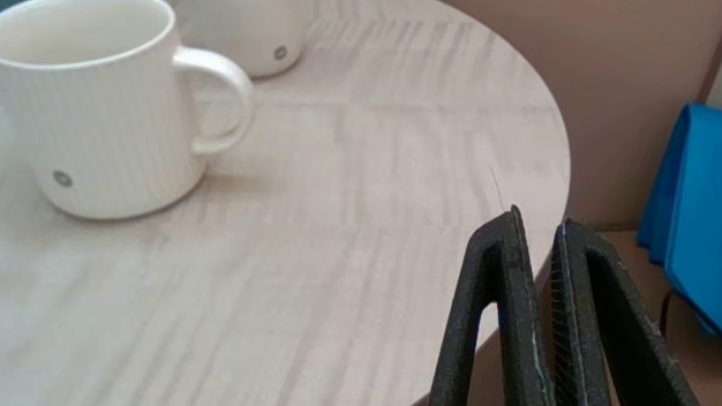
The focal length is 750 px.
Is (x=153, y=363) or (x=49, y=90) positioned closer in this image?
(x=153, y=363)

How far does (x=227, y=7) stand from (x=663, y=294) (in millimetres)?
526

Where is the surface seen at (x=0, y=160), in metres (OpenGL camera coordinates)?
(-0.218, 0.024, -0.499)

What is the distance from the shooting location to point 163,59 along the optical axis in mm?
405

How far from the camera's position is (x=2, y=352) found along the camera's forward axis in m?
0.370

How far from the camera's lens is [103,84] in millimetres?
391

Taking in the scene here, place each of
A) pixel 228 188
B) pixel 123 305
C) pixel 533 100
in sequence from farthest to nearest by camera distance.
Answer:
pixel 533 100, pixel 228 188, pixel 123 305

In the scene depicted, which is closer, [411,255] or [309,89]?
[411,255]

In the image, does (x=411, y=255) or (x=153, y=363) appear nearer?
(x=153, y=363)

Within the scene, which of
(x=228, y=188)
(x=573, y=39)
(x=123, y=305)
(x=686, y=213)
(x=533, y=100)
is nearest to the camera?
(x=123, y=305)

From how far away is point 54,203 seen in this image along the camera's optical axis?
0.445 meters

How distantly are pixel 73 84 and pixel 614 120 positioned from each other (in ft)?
2.088

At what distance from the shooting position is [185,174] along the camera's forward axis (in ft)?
1.455

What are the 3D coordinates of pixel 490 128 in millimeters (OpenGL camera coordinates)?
(87, 49, -493)

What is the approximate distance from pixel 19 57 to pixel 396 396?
0.276m

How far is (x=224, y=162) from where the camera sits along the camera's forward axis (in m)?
0.484

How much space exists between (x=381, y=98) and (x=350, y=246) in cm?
16.3

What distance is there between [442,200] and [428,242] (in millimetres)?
38

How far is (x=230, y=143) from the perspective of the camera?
446 millimetres

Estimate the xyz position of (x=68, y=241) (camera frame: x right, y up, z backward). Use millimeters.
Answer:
(-156, -22, -433)

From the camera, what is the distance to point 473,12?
30.81 inches

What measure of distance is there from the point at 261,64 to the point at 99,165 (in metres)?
0.175

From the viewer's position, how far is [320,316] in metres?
0.367
